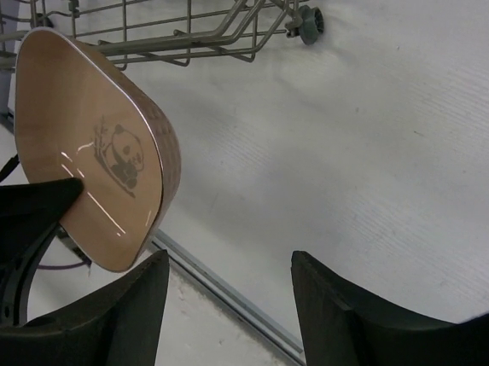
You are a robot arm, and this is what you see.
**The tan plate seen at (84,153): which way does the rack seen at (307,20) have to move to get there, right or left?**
Left.

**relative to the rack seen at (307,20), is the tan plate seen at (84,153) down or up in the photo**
Down.

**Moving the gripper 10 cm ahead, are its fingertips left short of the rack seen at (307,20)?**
Yep.

